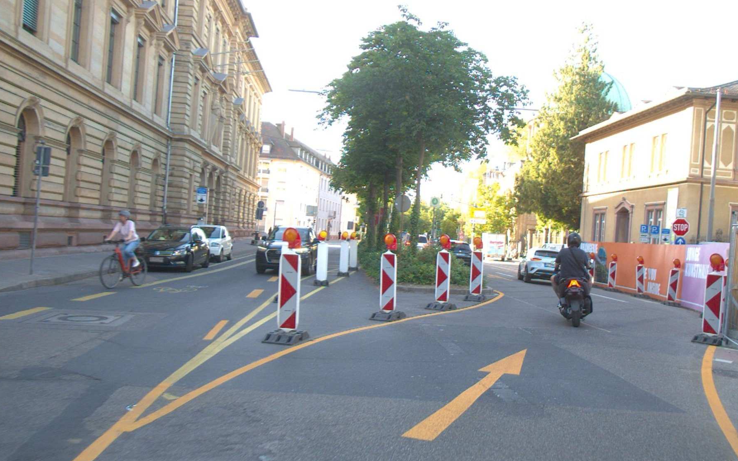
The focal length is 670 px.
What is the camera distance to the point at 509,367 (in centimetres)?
791

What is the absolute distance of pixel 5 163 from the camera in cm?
1840

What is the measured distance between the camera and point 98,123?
82.2ft

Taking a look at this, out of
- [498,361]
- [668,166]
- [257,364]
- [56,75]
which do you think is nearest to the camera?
[257,364]

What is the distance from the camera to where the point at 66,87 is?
2212 centimetres

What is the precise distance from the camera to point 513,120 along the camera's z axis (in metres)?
20.5

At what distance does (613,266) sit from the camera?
2845cm

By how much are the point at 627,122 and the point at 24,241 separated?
3918 cm

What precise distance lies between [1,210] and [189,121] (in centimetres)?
1792

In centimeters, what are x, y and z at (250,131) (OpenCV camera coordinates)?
(-1124, -893, 6337)

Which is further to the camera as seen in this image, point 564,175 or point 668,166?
point 564,175

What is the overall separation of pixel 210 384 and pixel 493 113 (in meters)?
15.7

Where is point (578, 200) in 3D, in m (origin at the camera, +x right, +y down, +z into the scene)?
(17.71, -2.44, 56.24)

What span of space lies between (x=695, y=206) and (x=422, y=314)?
3025cm

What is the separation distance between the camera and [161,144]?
112 feet

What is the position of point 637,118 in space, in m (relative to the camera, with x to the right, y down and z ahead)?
(18.04, -7.15, 44.65)

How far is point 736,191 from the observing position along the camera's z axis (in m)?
37.6

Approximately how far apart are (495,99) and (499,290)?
5427mm

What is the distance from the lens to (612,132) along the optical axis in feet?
160

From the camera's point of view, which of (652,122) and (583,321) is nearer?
(583,321)

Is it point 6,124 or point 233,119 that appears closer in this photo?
point 6,124

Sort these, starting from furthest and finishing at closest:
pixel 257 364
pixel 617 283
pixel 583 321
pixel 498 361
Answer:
pixel 617 283, pixel 583 321, pixel 498 361, pixel 257 364

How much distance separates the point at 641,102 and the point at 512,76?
97.7 feet
